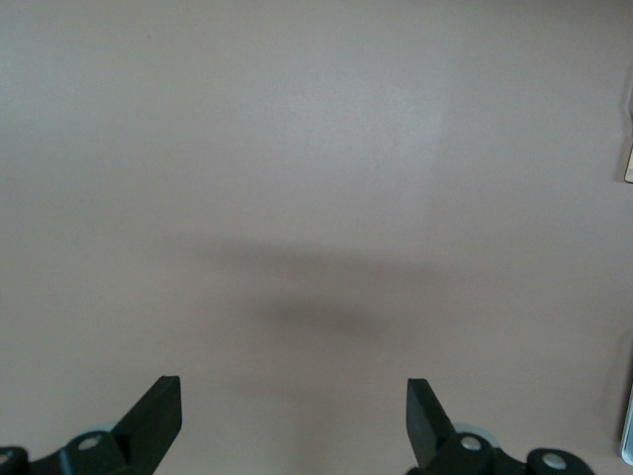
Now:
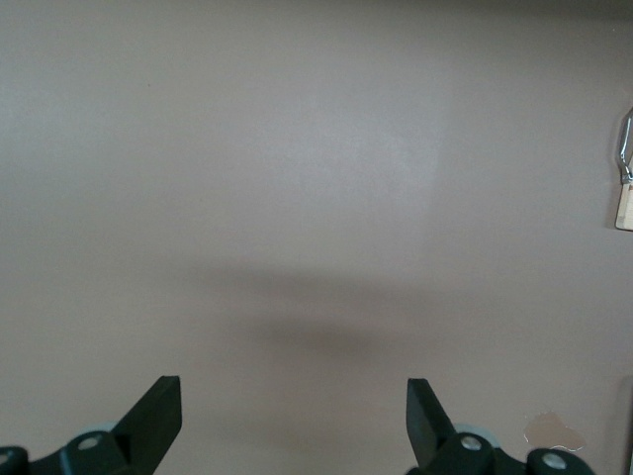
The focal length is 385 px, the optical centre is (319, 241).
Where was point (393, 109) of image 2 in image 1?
[399, 59]
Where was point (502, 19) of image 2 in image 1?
out of view
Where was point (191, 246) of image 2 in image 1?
[196, 202]
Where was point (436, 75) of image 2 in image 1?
[444, 22]
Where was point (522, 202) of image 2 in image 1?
[530, 155]
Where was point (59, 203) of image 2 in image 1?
[64, 159]
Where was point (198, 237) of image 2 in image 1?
[202, 193]
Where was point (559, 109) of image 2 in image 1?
[572, 56]
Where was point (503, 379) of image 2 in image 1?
[506, 333]
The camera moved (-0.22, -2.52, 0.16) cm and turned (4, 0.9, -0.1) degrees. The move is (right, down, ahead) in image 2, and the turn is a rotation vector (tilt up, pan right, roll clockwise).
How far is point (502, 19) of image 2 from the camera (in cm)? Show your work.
In image 1: out of view, so can't triangulate
Depth by eye ~ 49.2 cm
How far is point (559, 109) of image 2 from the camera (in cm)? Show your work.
In image 1: (572, 56)
Lens distortion: small
Corrected for the turn = (572, 56) rotated by (-4, -0.9, 0.1) degrees = (556, 90)
Shift in y = 90 - 109 = -19 px
Pixels from centre = 90 - 241 = -151 px
Depth = (focal length * move down - pixels from centre * move ahead) / shift = (385 * (-2.52) - (-151) * 0.16) / (-19) = (-970.2 - (-24.16)) / (-19) = -946.04 / (-19) = 49.8 cm
